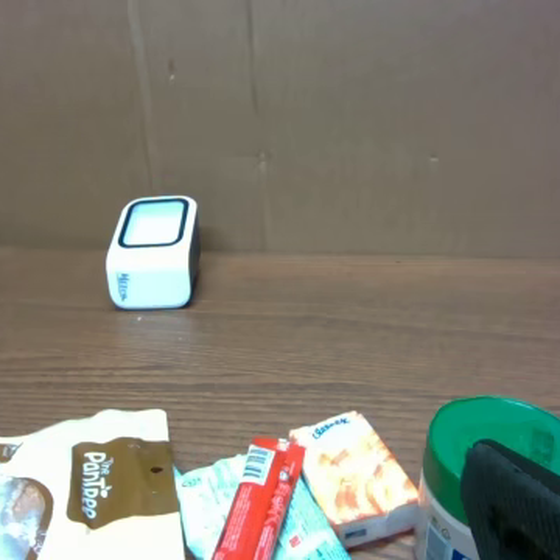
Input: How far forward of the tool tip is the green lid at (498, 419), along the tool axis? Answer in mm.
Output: 114 mm from the fingertips.
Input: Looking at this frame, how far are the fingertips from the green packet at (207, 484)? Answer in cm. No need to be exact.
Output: About 22 cm straight-line.
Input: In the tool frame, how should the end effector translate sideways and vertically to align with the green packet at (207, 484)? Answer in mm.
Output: Move 10 mm to the left and 162 mm down.
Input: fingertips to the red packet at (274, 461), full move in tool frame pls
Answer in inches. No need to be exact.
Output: The fingertips will meet the red packet at (274, 461) after a gripper-frame move of 1 in to the right, 6 in down and 6 in forward.
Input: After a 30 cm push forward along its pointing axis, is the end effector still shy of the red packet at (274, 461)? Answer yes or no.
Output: no
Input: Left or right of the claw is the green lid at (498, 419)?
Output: Looks like right.
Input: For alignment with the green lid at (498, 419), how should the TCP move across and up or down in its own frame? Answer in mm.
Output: The alignment correction needed for the green lid at (498, 419) in gripper coordinates is 127 mm to the right and 85 mm down.
